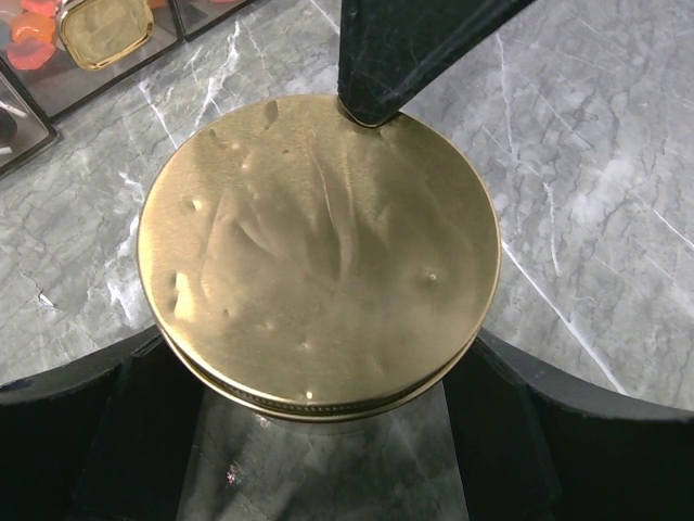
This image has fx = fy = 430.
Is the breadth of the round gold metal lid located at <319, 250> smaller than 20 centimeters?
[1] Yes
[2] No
[1]
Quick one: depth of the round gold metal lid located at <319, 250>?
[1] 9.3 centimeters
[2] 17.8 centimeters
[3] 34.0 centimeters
[1]
